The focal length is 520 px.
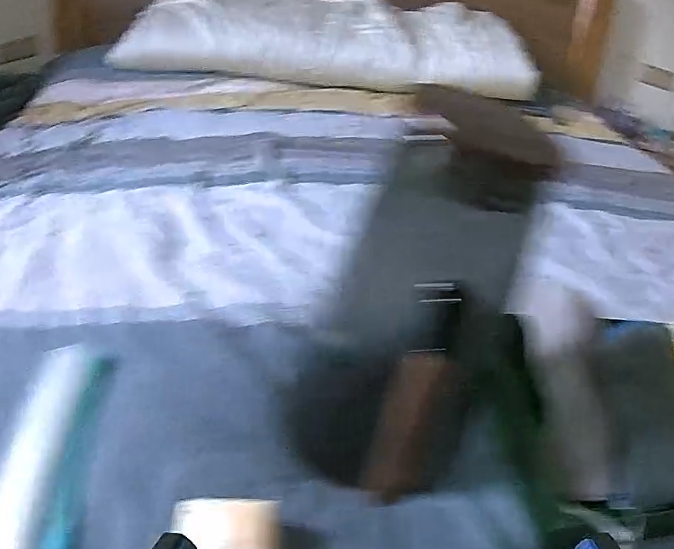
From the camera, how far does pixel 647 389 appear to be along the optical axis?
0.33 metres

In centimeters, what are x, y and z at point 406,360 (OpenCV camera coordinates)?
(3.4, 4.1, 25.3)

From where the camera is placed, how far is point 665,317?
52.0 centimetres

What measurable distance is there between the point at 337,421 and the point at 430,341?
0.09 meters

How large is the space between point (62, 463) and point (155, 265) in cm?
26.2

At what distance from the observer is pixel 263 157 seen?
841 mm

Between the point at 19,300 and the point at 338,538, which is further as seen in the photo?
the point at 19,300

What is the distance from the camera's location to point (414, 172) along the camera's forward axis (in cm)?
23.5

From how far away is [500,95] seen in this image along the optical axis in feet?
4.10

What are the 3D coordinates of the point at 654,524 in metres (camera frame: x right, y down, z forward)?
(0.204, 0.150, 0.266)

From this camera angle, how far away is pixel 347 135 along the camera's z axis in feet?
3.22

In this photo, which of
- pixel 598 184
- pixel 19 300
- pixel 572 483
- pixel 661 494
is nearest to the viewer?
pixel 661 494

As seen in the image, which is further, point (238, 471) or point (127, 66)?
point (127, 66)

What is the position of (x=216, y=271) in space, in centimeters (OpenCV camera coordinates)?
(-12.1, -0.6, 52.7)

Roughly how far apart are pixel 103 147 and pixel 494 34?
95.4 cm

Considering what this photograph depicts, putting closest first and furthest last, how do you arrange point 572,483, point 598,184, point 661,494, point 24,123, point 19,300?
point 661,494
point 572,483
point 19,300
point 598,184
point 24,123

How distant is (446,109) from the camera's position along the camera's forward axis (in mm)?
224

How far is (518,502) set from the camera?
311mm

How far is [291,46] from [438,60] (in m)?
0.35

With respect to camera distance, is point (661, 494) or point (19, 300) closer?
point (661, 494)

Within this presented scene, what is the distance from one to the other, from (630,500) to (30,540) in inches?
15.46

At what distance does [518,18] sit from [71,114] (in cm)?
133.8

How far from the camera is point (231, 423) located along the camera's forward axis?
1.167 feet
